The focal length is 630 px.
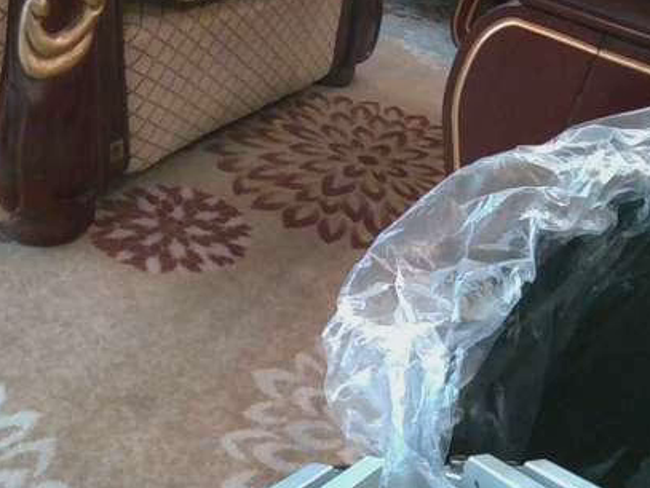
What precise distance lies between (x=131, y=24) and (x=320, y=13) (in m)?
0.506

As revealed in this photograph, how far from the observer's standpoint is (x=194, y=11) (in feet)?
3.008

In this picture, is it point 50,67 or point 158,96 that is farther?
point 158,96

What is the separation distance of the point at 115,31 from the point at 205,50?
20.4cm

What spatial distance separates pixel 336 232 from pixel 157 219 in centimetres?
26.5

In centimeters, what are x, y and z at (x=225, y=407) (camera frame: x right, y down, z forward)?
(-10.6, 17.9, 68.6)

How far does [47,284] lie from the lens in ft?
2.623

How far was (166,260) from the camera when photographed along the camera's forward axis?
87.5 centimetres

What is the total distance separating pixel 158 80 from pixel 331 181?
1.115 feet

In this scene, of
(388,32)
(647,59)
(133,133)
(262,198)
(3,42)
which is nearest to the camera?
(647,59)

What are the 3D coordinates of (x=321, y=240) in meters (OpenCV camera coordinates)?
(-0.002, -0.004, 0.975)

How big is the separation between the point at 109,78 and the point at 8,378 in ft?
1.228

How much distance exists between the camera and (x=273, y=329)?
2.616 ft

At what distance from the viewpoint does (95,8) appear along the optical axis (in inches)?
28.98

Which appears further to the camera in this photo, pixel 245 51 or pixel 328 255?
pixel 245 51

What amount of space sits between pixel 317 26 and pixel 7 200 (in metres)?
0.703

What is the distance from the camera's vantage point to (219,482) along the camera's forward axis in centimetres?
60.9

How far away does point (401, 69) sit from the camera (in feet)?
5.467

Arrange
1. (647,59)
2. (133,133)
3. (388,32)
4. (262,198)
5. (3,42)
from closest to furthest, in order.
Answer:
(647,59) < (3,42) < (133,133) < (262,198) < (388,32)

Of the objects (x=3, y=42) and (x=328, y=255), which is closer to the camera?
(x=3, y=42)

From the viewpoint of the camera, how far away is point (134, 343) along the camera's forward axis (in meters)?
0.742

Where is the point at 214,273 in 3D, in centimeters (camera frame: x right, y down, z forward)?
(-14.6, 4.2, 86.9)

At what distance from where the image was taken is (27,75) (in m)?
0.711
